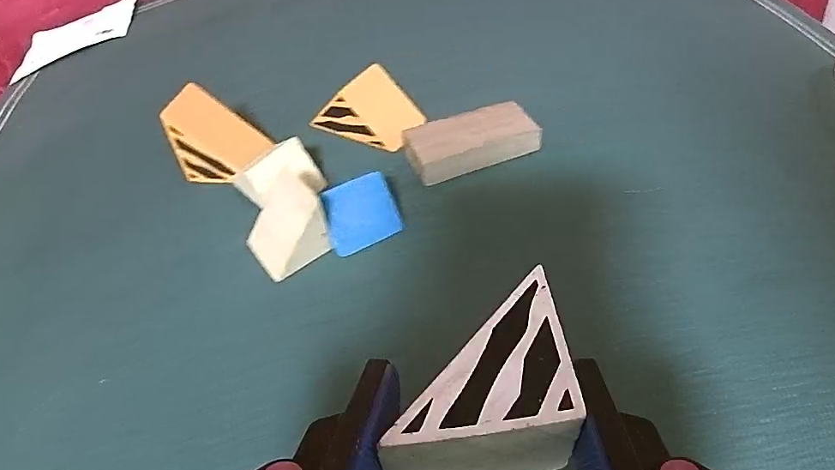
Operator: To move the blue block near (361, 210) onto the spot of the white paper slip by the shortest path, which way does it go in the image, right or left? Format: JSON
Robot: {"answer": "left"}
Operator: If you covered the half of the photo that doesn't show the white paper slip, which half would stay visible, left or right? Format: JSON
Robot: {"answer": "left"}
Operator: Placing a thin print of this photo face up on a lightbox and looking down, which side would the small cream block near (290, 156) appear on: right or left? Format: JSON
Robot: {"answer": "left"}
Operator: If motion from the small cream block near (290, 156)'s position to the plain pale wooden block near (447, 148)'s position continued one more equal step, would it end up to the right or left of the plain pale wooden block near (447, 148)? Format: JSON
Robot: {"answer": "right"}
